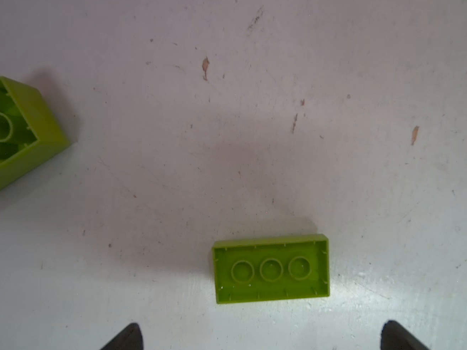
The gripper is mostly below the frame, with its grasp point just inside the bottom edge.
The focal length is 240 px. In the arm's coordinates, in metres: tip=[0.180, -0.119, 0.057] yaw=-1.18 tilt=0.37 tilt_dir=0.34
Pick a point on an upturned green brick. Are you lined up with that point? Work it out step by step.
Upturned green brick: at (270, 270)
Spot straight below the gripper: (254, 290)
Offset right in the image: about 0.009 m
Offset up in the image: about 0.010 m
Image right, in the arm's axes = (cos(yaw), sin(yaw)) = (cos(-1.18), sin(-1.18)) = (0.381, -0.925)
Image up, in the arm's axes = (-sin(yaw), cos(yaw)) = (0.925, 0.381)
Move = offset right * image right + offset up * image up = 0.009 * (0.381, -0.925) + 0.010 * (0.925, 0.381) = (0.013, -0.005) m
Target = tip + move = (0.180, -0.119) + (0.013, -0.005) = (0.193, -0.124) m
Distance to move = sqrt(0.013^2 + (-0.005)^2) = 0.014 m
Lined up (within 0.02 m)? 0.014 < 0.02, so yes
